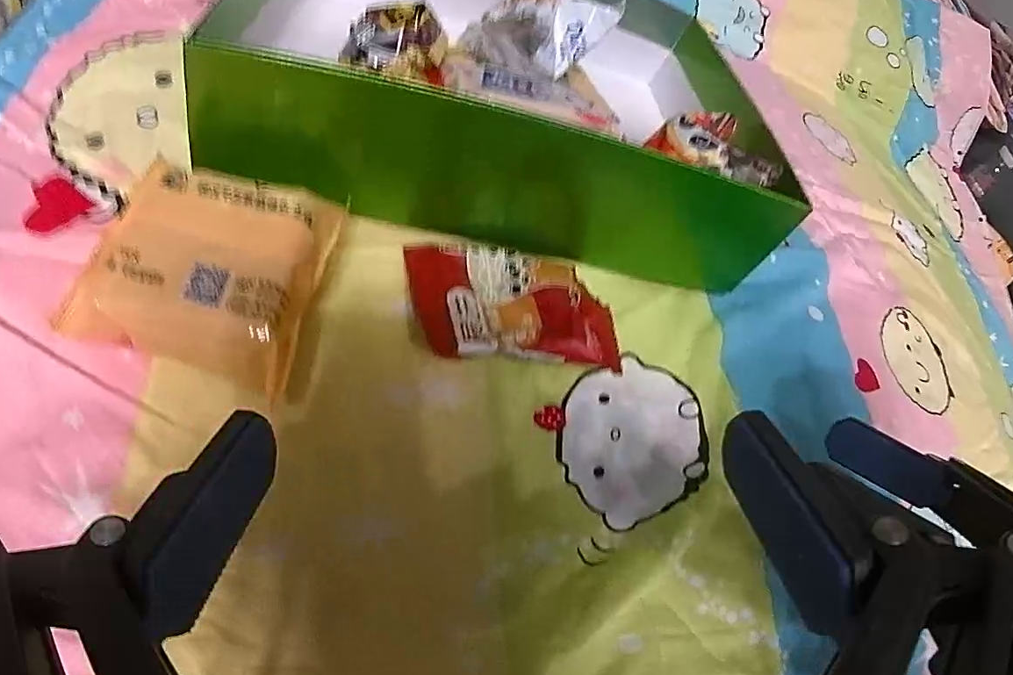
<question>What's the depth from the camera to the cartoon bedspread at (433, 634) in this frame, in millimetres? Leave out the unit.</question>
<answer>134</answer>
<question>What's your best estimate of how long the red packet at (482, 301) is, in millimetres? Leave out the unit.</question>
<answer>79</answer>
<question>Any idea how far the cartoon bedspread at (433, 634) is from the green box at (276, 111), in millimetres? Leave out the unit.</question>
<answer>179</answer>
